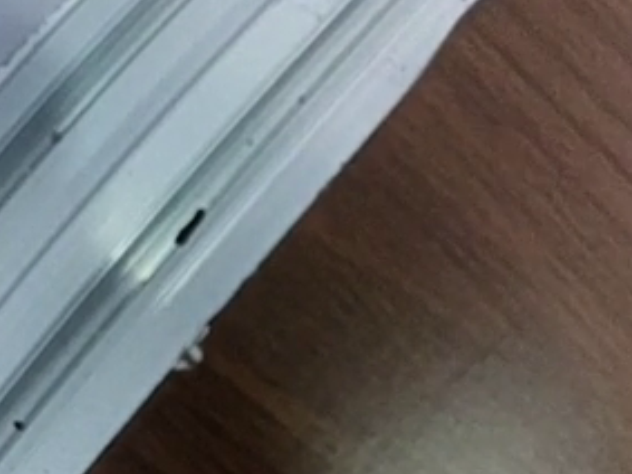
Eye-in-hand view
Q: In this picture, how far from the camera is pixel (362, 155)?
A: about 10.4 centimeters
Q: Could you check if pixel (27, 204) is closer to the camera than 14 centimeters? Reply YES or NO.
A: YES
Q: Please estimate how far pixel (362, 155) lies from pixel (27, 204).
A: about 4.6 centimeters
